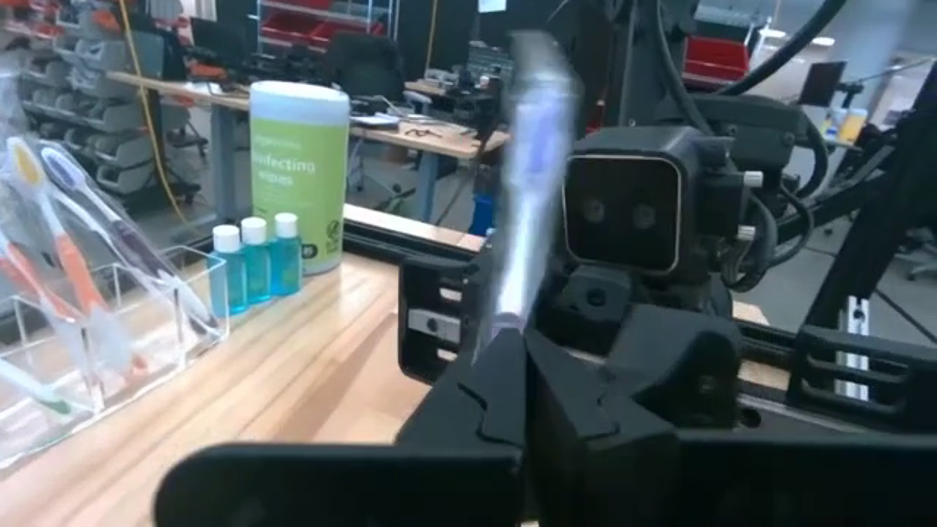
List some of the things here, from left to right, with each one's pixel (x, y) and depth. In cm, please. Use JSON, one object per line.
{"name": "clear plastic organizer", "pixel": [59, 376], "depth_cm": 31.9}
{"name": "small blue liquid bottle", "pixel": [229, 294], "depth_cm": 46.7}
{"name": "computer monitor", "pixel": [229, 46], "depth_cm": 240.0}
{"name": "wooden desk", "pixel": [232, 201], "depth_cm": 268.6}
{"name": "small blue liquid bottle", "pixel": [255, 251], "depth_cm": 48.0}
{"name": "small blue liquid bottle", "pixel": [286, 249], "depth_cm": 51.0}
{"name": "red storage bin", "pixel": [293, 28], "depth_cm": 427.0}
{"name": "green disinfecting wipes canister", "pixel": [299, 132], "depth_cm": 50.6}
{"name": "wooden desk", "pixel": [318, 363], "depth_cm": 43.2}
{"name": "black office chair", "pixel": [360, 65], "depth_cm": 301.0}
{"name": "computer monitor", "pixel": [823, 79], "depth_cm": 311.9}

